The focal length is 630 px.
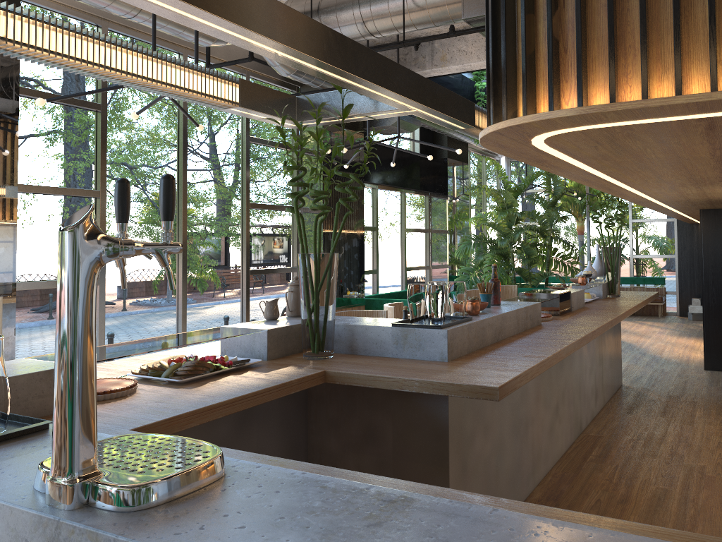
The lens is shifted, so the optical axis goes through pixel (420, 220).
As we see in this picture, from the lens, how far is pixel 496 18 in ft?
8.08

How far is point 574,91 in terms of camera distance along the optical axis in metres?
2.18

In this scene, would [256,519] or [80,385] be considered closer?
[256,519]

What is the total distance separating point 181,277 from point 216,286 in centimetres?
56

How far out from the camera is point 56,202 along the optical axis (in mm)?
5524

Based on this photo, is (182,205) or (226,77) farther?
(182,205)

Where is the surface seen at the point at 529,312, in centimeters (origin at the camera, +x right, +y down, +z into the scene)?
(71, 60, 410)

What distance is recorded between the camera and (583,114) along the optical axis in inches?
81.7

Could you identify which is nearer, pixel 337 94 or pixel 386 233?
pixel 337 94

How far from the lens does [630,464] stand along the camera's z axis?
4549mm

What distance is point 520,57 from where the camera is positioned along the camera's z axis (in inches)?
92.9

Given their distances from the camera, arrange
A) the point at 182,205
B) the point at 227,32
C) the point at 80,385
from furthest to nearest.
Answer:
1. the point at 182,205
2. the point at 227,32
3. the point at 80,385

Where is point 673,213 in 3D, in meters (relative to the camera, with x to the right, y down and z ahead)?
(3.63, -0.11, 8.97)

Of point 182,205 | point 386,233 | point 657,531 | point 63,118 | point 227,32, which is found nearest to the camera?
point 657,531

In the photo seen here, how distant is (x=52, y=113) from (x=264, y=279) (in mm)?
3190

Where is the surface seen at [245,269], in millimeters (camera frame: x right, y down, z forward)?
(-2115, 582, 7539)

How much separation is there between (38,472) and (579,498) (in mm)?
3582

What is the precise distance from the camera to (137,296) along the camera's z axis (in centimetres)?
624

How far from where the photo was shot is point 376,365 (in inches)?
114

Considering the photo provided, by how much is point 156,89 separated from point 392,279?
8.18 m

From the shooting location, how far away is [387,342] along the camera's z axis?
3117 millimetres

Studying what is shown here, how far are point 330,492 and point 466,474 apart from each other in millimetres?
2292

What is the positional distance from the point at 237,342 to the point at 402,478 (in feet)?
3.47
